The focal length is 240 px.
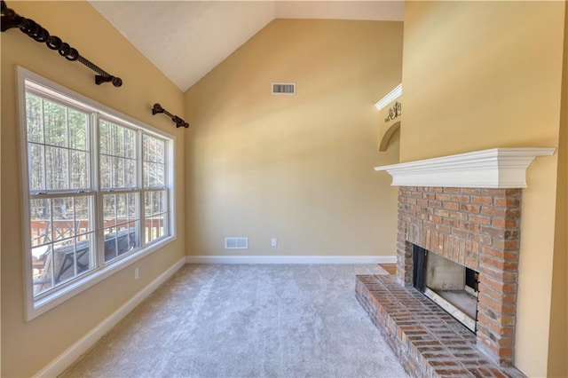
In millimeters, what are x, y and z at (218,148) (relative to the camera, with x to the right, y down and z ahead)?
(-1134, -702, 4168)

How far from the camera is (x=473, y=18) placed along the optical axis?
1792mm

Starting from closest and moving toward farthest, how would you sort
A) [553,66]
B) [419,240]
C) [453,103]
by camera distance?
[553,66], [453,103], [419,240]

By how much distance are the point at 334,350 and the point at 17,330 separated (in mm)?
2218

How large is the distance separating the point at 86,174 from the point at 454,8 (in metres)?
3.46

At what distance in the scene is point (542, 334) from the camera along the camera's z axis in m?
1.36

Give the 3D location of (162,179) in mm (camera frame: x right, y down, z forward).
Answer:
(-1842, -142, 3645)

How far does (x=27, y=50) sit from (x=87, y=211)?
4.14ft

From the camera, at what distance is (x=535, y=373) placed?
139cm

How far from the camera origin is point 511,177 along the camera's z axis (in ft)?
4.71

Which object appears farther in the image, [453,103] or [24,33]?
[453,103]

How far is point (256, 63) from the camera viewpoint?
4074 mm

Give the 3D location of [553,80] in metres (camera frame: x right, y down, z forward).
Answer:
(1.46, -0.59, 1.30)

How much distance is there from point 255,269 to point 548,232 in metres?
3.42

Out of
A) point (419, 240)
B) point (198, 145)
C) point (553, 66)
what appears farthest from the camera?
point (198, 145)

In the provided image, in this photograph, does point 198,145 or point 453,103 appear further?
point 198,145

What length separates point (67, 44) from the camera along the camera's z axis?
1.72 m

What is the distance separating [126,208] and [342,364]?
269 cm

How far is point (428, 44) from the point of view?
7.50 feet

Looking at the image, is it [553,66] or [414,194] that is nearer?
[553,66]

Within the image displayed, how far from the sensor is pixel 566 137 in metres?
1.29

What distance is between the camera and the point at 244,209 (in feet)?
13.8

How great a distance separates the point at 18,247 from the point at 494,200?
3.04 m
